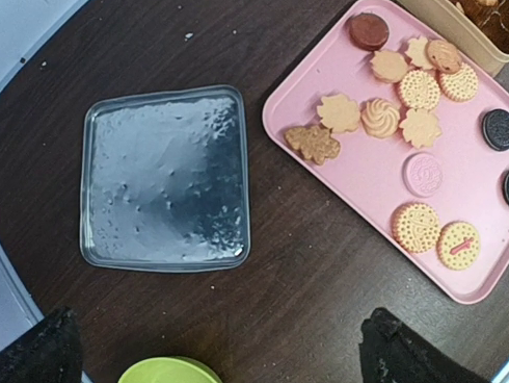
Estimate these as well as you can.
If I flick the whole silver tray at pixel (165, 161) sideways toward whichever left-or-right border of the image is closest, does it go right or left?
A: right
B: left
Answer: B
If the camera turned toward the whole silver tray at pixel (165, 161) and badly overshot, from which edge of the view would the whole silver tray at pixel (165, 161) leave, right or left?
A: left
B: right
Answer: B
